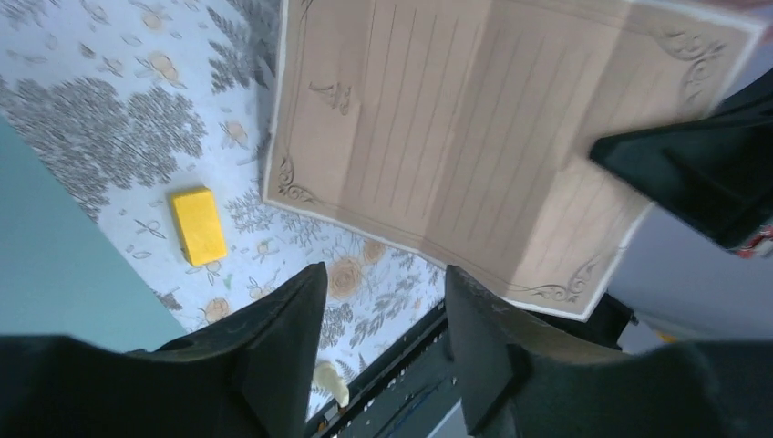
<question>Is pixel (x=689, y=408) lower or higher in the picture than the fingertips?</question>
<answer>Lower.</answer>
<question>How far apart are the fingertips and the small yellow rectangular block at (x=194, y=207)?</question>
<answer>Roughly 175 mm.</answer>
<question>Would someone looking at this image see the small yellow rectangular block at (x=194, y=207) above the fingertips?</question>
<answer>Yes.</answer>
